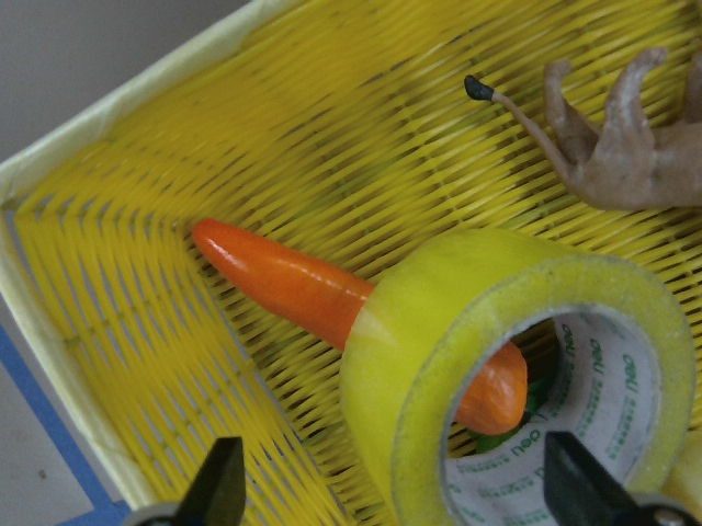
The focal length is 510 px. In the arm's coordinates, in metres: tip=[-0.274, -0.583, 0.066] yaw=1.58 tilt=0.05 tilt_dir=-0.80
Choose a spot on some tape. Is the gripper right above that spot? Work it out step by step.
Tape: pixel (440, 318)
Where the gripper would land: (390, 446)
Offset right in the image ≈ 0.014 m
Offset up in the image ≈ 0.044 m
Image right, in the arm's axes = (cos(yaw), sin(yaw)) = (cos(1.58), sin(1.58)) = (-0.009, 1.000)
Image up, in the arm's axes = (-sin(yaw), cos(yaw)) = (-1.000, -0.009)
Move = offset right · image right + offset up · image up = 0.014 · (-0.009, 1.000) + 0.044 · (-1.000, -0.009) = (-0.044, 0.014) m
New position = tip + move = (-0.274, -0.583) + (-0.044, 0.014) = (-0.318, -0.569) m
Distance to move = √((-0.044)² + 0.014²) = 0.046 m
Lined up (within 0.02 m)? 0.046 ≥ 0.02, so no
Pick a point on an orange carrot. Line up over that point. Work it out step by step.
Orange carrot: pixel (285, 285)
Where the gripper would land: (390, 446)
Offset right in the image ≈ -0.037 m
Offset up in the image ≈ 0.045 m
Image right, in the arm's axes = (cos(yaw), sin(yaw)) = (cos(1.58), sin(1.58)) = (-0.009, 1.000)
Image up, in the arm's axes = (-sin(yaw), cos(yaw)) = (-1.000, -0.009)
Move = offset right · image right + offset up · image up = -0.037 · (-0.009, 1.000) + 0.045 · (-1.000, -0.009) = (-0.045, -0.037) m
New position = tip + move = (-0.274, -0.583) + (-0.045, -0.037) = (-0.319, -0.620) m
Distance to move = √((-0.045)² + (-0.037)²) = 0.058 m
Lined up before the move (within 0.02 m)? 0.058 ≥ 0.02, so no
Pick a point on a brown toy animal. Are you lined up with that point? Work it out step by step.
Brown toy animal: pixel (621, 141)
Where the gripper would land: (390, 446)
Offset right in the image ≈ 0.080 m
Offset up in the image ≈ 0.093 m
Image right, in the arm's axes = (cos(yaw), sin(yaw)) = (cos(1.58), sin(1.58)) = (-0.009, 1.000)
Image up, in the arm's axes = (-sin(yaw), cos(yaw)) = (-1.000, -0.009)
Move = offset right · image right + offset up · image up = 0.080 · (-0.009, 1.000) + 0.093 · (-1.000, -0.009) = (-0.094, 0.079) m
New position = tip + move = (-0.274, -0.583) + (-0.094, 0.079) = (-0.368, -0.504) m
Distance to move = √((-0.094)² + 0.079²) = 0.123 m
Lined up (within 0.02 m)? 0.123 ≥ 0.02, so no
